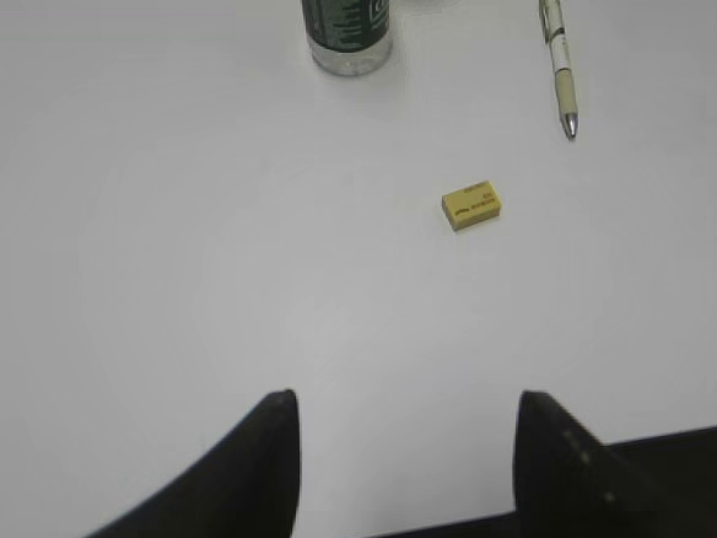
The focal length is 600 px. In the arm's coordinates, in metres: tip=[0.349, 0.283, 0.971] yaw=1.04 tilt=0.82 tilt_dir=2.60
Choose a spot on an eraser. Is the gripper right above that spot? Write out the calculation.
Eraser: at (473, 206)
Where the gripper would land: (393, 522)
Offset right in the picture: about 0.046 m
Offset up in the picture: about 0.178 m
Picture right, in the arm's axes = (cos(yaw), sin(yaw)) = (cos(1.04), sin(1.04)) = (0.506, 0.862)
Picture up, in the arm's axes = (-sin(yaw), cos(yaw)) = (-0.862, 0.506)
Move = offset right * picture right + offset up * picture up = 0.046 * (0.506, 0.862) + 0.178 * (-0.862, 0.506) = (-0.130, 0.130) m
Target = tip + move = (0.349, 0.283) + (-0.130, 0.130) = (0.219, 0.413) m
Length of the move = sqrt((-0.130)^2 + 0.130^2) = 0.184 m
Lined up (within 0.02 m)? 0.184 >= 0.02, so no
